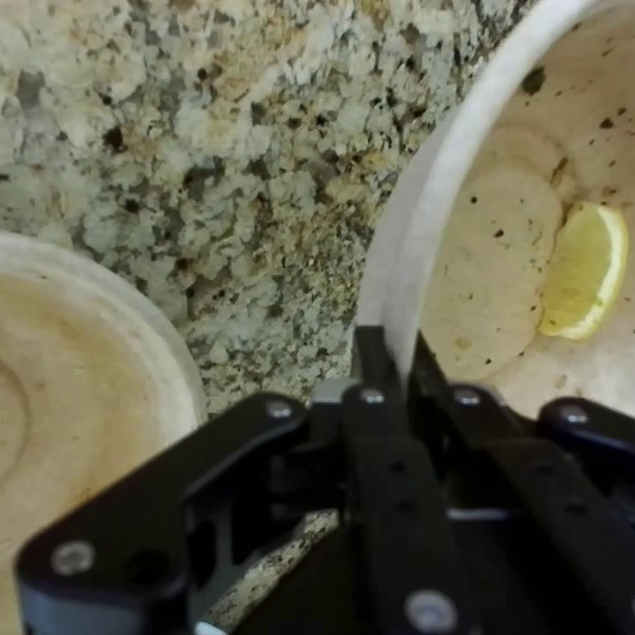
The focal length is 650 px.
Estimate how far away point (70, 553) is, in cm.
8.6
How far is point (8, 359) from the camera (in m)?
0.268
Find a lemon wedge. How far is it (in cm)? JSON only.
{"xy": [590, 250], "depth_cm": 24.7}
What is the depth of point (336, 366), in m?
0.382
